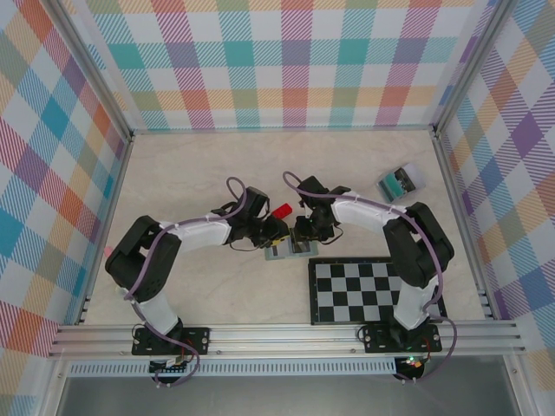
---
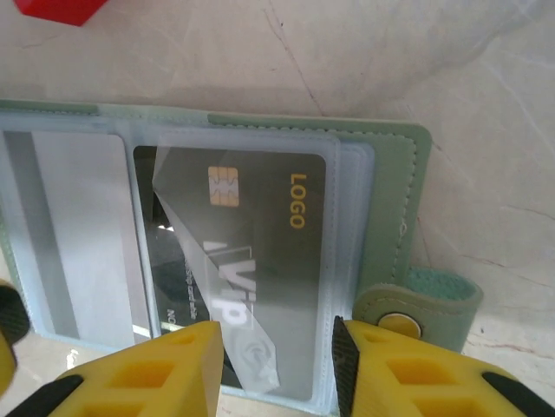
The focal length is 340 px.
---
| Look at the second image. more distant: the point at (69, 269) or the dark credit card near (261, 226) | The point at (69, 269) |
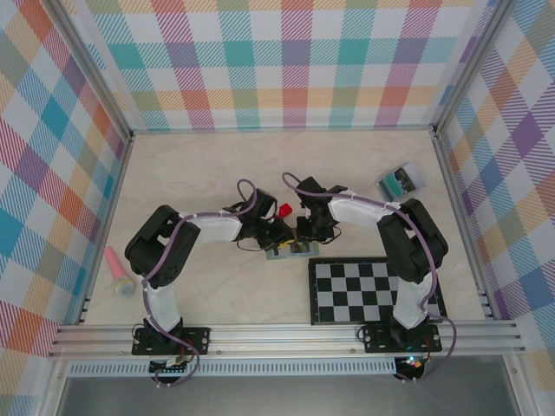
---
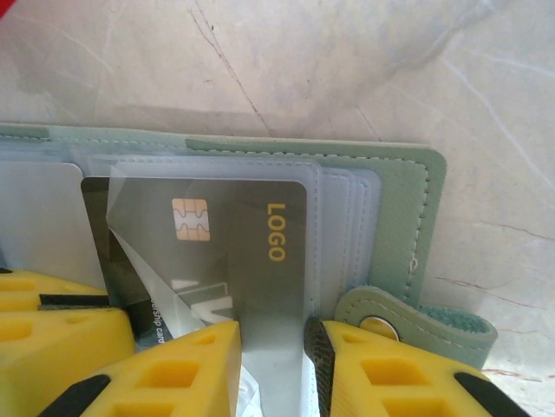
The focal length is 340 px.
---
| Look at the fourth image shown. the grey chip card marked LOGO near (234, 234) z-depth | 82 millimeters |
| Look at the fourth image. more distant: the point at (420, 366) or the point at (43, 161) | The point at (43, 161) |
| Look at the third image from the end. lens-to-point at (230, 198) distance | 96 millimeters |
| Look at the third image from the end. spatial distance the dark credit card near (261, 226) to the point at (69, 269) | 86 millimeters |
